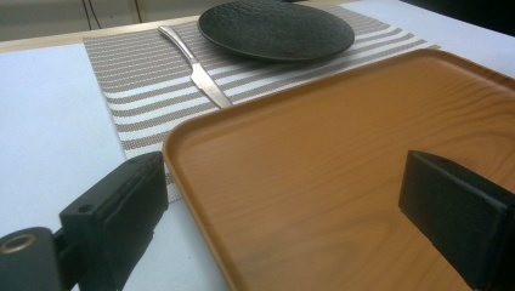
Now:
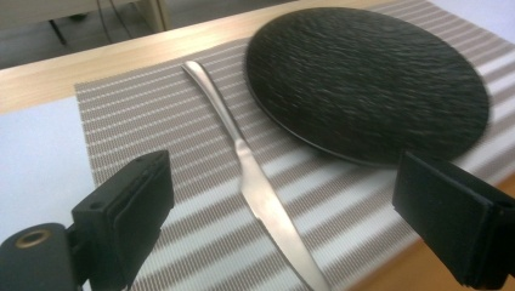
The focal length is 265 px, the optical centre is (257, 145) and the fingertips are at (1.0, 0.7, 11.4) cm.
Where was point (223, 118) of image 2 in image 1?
[183, 50]
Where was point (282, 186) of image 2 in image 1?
[218, 78]
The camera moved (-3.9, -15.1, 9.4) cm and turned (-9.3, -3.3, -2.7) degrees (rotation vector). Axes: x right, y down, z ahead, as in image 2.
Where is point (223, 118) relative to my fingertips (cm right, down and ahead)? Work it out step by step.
In image 1: (183, 50)
Lens distortion: small
With the camera's turn undone = (183, 50) rotated by (9.3, 3.3, 2.7) degrees = (200, -4)
Shift in y = -4 - 118 = -122 px
Pixels from centre = -4 - 145 = -149 px
Depth = (focal length * move down - pixels from centre * move ahead) / shift = (265 * (-15.1) - (-149) * 9.4) / (-122) = (-4001.5 - (-1400.6)) / (-122) = -2600.9 / (-122) = 21.3 cm
Right of the camera = (x - centre x) * depth / focal length = (223 - 257) * 21.3 / 265 = -2.7 cm
Down from the camera = (y - centre y) * depth / focal length = (118 - 145) * 21.3 / 265 = -2.2 cm
Offset = (right, down, depth) - fingertips = (-2.7, -2.2, 21.3) - (1.0, 0.7, 11.4) = (-3.7, -2.9, 9.9) cm
Would the fingertips close on that exact spot? no
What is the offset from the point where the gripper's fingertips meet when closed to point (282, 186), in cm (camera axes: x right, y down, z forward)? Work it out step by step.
In image 1: (218, 78)
Lens distortion: small
With the camera's turn undone = (218, 78) rotated by (9.3, 3.3, 2.7) degrees = (236, 29)
Shift in y = 29 - 186 = -157 px
Pixels from centre = 29 - 145 = -116 px
Depth = (focal length * move down - pixels from centre * move ahead) / shift = (265 * (-15.1) - (-116) * 9.4) / (-157) = (-4001.5 - (-1090.4)) / (-157) = -2911.1 / (-157) = 18.5 cm
Right of the camera = (x - centre x) * depth / focal length = (282 - 257) * 18.5 / 265 = 1.7 cm
Down from the camera = (y - centre y) * depth / focal length = (186 - 145) * 18.5 / 265 = 2.9 cm
Offset = (right, down, depth) - fingertips = (1.7, 2.9, 18.5) - (1.0, 0.7, 11.4) = (0.7, 2.2, 7.1) cm
Would the fingertips close on that exact spot? no
